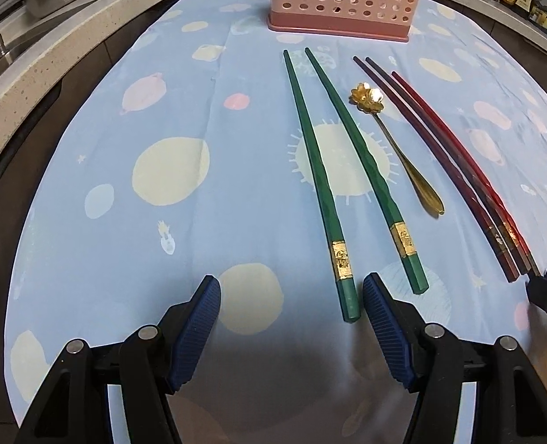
Question: Pixel (132, 19) is how far from the camera?
Answer: About 27.9 centimetres.

Question: Pixel (107, 52) is how far from the camera?
Answer: About 26.9 centimetres.

Question: Pixel (73, 328) is how far from the camera?
Answer: About 11.0 centimetres.

Question: Pixel (346, 10) is how far from the camera?
Answer: About 23.0 centimetres.

Question: Pixel (362, 317) is how far from the camera?
Answer: About 11.7 centimetres.

